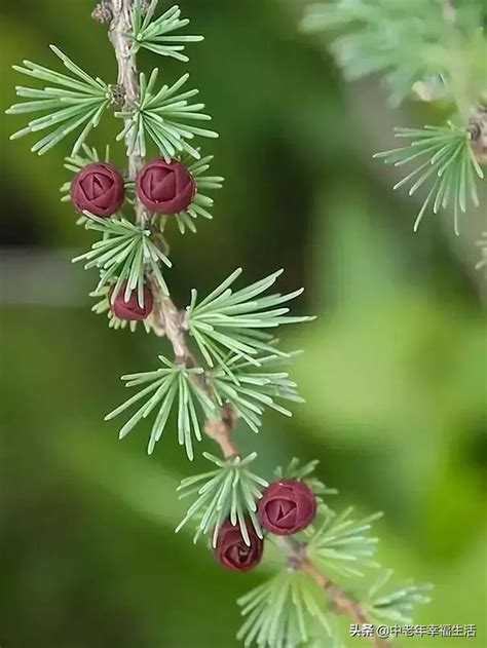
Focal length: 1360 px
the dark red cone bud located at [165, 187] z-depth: 234mm
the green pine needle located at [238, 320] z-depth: 245mm
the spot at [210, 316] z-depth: 247mm
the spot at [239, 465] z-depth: 255mm
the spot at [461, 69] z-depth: 264mm
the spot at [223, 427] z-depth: 258mm
